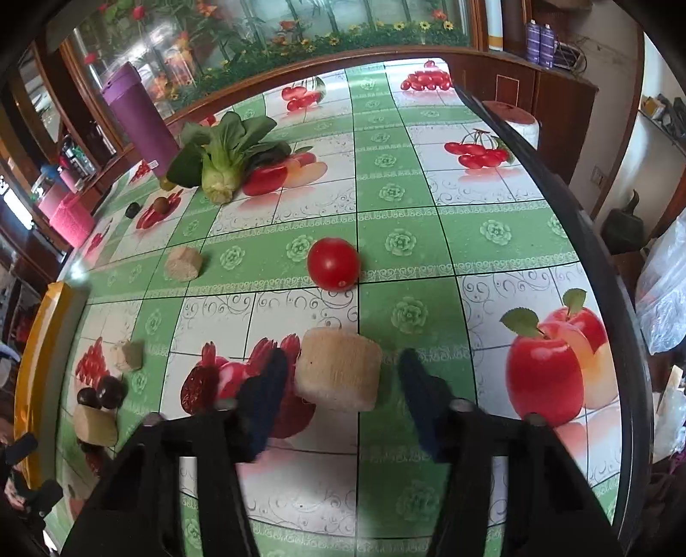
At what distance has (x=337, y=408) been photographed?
0.117 metres

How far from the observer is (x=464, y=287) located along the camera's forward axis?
0.454ft

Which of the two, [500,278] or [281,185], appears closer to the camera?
[500,278]

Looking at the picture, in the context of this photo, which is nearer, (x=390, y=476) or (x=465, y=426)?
(x=465, y=426)

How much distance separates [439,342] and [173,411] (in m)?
0.168

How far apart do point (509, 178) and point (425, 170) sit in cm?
7.4

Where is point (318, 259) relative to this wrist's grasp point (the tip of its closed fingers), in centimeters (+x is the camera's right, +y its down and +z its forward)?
(-1.3, -5.1, 1.1)

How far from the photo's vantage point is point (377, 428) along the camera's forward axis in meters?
0.110

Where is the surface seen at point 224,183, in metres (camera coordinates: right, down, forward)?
(-0.110, -0.097, 0.220)

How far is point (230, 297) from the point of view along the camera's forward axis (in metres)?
0.170

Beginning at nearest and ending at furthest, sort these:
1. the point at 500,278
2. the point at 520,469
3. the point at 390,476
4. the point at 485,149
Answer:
the point at 520,469 → the point at 390,476 → the point at 500,278 → the point at 485,149

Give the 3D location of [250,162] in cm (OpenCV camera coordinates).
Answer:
(-9.6, -13.1, 24.6)

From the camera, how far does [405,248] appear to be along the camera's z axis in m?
0.161

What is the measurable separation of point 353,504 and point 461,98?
43.4cm

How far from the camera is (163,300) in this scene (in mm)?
183

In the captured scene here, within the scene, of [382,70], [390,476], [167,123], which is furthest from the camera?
[167,123]

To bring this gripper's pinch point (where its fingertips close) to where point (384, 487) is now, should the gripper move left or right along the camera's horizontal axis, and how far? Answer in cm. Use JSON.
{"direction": "right", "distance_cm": 1.9}

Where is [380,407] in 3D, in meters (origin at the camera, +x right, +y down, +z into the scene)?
(0.019, 0.058, 0.116)

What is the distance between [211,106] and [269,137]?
2.984 ft

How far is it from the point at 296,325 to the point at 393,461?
9.0cm

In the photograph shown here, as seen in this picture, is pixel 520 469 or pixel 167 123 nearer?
pixel 520 469

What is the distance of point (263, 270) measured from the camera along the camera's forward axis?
0.578 ft

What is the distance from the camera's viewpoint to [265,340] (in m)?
0.147

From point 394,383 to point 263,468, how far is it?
0.081 metres

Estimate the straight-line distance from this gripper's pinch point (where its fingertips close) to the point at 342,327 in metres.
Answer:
0.019

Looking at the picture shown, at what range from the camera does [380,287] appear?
15.0 cm

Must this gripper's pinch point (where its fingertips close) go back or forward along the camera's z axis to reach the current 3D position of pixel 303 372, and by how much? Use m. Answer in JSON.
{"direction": "back", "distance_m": 0.028}
